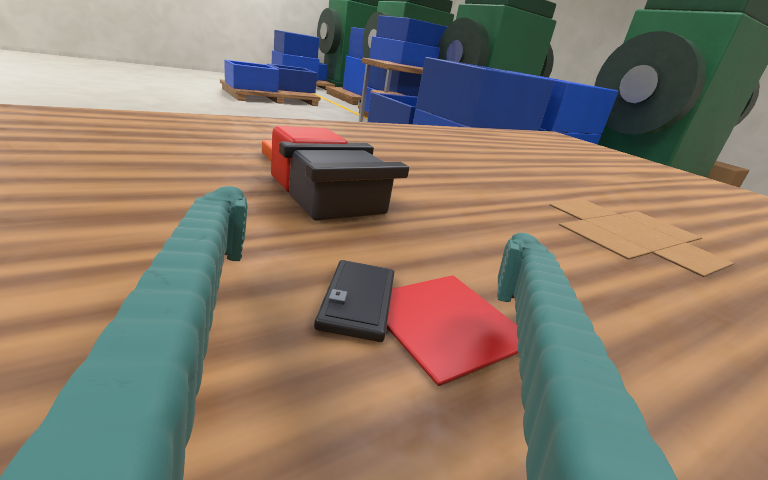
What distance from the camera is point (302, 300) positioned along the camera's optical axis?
305 mm

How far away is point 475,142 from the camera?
3.299ft

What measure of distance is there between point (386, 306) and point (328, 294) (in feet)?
0.146

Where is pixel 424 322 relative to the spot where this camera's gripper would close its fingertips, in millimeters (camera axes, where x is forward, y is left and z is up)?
(-5, -36, -62)

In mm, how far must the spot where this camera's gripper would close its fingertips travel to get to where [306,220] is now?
154

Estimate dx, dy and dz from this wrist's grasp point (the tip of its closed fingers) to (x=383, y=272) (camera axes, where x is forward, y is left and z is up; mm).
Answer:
(36, -6, -28)

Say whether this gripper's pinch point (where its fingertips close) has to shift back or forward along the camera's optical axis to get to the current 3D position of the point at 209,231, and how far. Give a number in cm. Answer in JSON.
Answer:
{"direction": "back", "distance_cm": 11.0}

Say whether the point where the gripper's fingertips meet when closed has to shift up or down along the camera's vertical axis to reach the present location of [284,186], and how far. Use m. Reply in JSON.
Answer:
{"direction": "up", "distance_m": 0.066}

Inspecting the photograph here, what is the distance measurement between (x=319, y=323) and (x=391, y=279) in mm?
84

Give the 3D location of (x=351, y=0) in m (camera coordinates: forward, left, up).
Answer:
(7.066, 0.577, 4.251)

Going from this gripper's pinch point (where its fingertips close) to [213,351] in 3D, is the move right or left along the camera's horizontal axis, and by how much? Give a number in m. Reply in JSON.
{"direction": "left", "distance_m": 0.099}

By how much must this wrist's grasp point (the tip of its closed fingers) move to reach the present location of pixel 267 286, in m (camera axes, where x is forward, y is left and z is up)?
(0.011, 0.086, -0.036)

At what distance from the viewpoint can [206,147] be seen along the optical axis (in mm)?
611

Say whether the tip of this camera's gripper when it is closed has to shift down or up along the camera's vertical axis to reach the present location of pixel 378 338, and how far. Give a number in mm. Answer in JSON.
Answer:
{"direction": "down", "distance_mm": 67}

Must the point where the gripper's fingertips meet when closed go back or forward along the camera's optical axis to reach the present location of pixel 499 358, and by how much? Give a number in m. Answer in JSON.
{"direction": "back", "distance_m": 0.027}

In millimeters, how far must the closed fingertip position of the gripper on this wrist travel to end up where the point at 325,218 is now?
148

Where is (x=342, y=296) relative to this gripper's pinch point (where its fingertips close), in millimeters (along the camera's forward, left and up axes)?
(-11, 24, -41)

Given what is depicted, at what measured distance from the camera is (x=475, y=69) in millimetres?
2435

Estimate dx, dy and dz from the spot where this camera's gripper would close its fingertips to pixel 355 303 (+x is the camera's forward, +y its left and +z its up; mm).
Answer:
(-10, 15, -47)

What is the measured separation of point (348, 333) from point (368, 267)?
0.081 meters
